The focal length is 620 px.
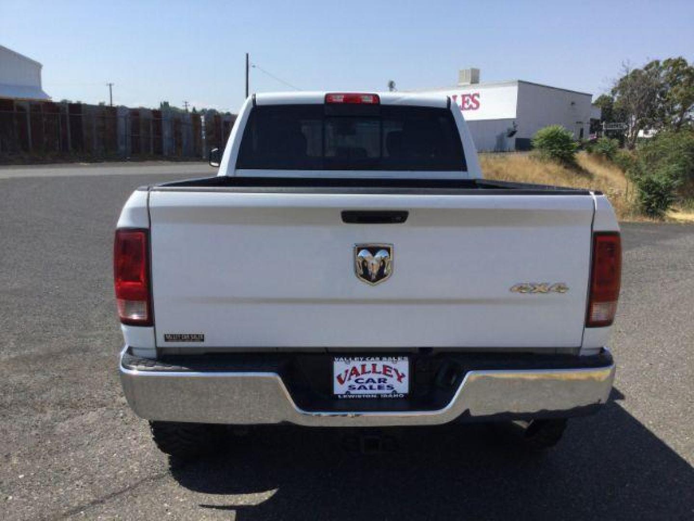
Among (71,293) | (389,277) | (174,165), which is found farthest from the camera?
(174,165)

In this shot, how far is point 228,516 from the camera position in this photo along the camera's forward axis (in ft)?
9.50

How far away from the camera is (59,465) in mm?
3336

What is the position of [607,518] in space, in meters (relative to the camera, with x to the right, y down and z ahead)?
(1.24, 1.23, 2.94)

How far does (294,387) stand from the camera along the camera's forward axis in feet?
8.59

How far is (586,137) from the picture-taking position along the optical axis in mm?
57250

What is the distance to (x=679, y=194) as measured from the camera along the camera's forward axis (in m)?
27.0

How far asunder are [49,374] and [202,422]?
102 inches

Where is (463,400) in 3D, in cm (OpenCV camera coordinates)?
(49, 58, 258)

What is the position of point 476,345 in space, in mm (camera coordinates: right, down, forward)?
(558, 363, 2648)

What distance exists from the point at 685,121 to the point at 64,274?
205 feet

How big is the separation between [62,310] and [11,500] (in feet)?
11.7

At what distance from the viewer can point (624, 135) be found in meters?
60.0

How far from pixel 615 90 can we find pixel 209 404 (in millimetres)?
64769

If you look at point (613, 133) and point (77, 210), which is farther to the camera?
point (613, 133)

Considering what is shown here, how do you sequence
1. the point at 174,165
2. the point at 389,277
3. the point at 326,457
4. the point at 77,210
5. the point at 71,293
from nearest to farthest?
the point at 389,277 → the point at 326,457 → the point at 71,293 → the point at 77,210 → the point at 174,165

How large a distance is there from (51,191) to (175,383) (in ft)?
51.1

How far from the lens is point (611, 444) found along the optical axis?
3.70m

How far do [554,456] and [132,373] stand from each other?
7.95 ft

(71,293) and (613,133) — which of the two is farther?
(613,133)

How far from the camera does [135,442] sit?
3621 mm

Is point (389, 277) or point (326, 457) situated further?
point (326, 457)

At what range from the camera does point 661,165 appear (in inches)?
1153
